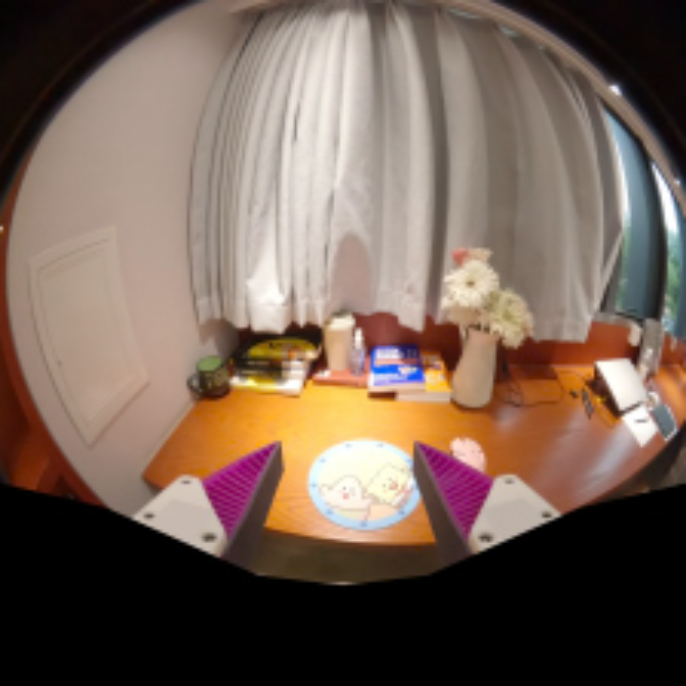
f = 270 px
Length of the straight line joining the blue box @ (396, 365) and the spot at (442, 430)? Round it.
In the real scene, the blue box @ (396, 365) and the spot at (442, 430) are separated by 0.23 meters, point to point.
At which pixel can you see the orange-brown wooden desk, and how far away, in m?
(552, 445), 0.47 meters
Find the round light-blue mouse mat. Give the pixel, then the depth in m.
(362, 482), 0.46 meters
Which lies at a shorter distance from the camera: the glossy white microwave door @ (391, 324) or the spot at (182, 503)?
I can't find the glossy white microwave door in this picture.
